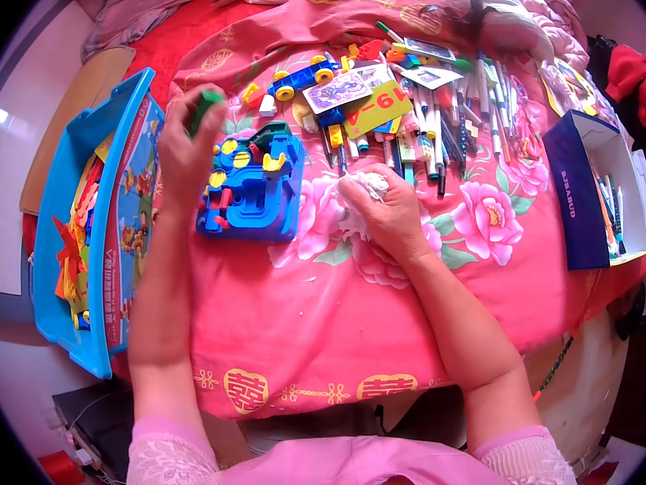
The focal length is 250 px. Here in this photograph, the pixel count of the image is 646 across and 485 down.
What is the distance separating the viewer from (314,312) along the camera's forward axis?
0.27 metres

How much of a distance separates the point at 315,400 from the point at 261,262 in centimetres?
18.7

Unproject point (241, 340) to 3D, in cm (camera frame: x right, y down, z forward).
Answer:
(-10.4, 12.4, 28.5)

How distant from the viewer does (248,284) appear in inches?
11.43

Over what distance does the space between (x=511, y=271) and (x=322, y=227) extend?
0.857 feet

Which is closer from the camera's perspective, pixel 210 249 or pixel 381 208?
pixel 381 208

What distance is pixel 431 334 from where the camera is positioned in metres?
0.26

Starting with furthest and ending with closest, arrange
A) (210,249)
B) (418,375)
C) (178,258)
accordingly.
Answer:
1. (210,249)
2. (418,375)
3. (178,258)

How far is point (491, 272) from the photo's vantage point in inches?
10.46

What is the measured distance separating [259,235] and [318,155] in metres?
0.13

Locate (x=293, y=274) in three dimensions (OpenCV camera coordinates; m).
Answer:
(-0.035, 0.037, 0.291)

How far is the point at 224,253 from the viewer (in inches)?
11.98

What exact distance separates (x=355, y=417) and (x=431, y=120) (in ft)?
2.67

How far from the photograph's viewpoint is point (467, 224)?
27.6 centimetres

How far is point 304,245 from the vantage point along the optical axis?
298mm

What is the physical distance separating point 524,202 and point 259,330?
408mm

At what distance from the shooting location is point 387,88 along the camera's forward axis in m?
0.28

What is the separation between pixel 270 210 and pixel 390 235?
4.99 inches

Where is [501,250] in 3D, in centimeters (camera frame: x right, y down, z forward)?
(23.4, 1.3, 26.6)

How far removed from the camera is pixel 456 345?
8.95 inches

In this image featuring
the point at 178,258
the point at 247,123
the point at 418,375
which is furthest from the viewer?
the point at 247,123

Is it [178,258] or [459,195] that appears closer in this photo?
[178,258]
